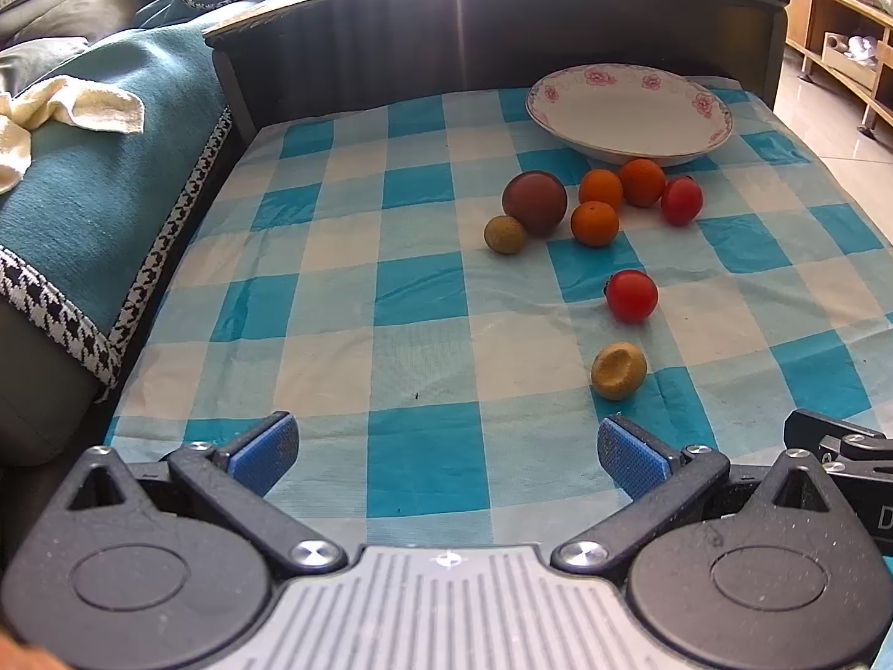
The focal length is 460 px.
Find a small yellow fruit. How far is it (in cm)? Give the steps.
Pixel: (620, 367)
Opposite edges: (601, 396), (634, 345)
Apparent span = sqrt((634 - 601)^2 + (396 - 345)^2) = 61 px
Actual span: about 2.8 cm
Distance from the camera = focal length * actual span / apparent span = 460 * 2.8 / 61 = 21.1 cm
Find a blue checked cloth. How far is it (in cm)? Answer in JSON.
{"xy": [339, 290], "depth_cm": 27.8}
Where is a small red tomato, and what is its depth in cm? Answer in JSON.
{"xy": [629, 290], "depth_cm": 22.2}
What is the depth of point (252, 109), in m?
0.428
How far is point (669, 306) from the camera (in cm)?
23.4
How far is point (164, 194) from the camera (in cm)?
31.1
